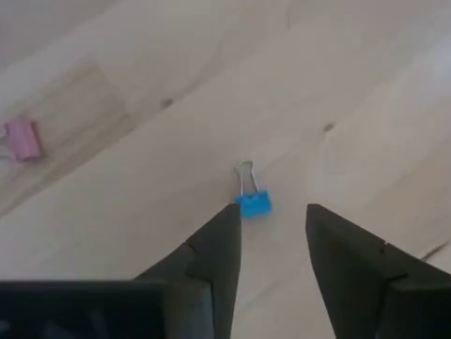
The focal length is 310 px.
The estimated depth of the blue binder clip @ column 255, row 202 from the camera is 134 mm.
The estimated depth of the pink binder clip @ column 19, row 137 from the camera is 112 mm.
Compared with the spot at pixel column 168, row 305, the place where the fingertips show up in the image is higher.
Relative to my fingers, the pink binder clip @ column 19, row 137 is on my left.
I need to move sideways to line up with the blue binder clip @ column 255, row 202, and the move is 4 mm to the left.
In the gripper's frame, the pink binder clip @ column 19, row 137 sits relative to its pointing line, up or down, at 28 mm up.
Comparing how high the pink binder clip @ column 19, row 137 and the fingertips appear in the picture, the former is higher.
